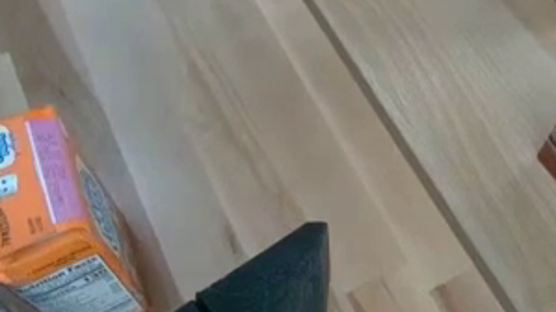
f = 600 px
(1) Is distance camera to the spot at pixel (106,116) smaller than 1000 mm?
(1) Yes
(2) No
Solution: 1
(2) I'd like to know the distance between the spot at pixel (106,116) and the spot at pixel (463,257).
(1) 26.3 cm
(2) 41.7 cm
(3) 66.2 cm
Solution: 1
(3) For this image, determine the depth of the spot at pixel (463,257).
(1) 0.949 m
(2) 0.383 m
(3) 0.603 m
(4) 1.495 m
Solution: 2
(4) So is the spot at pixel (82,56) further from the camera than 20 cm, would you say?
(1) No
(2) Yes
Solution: 2
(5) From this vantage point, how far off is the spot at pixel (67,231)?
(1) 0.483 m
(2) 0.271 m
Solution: 2
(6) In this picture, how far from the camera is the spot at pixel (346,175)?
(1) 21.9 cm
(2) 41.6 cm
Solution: 2
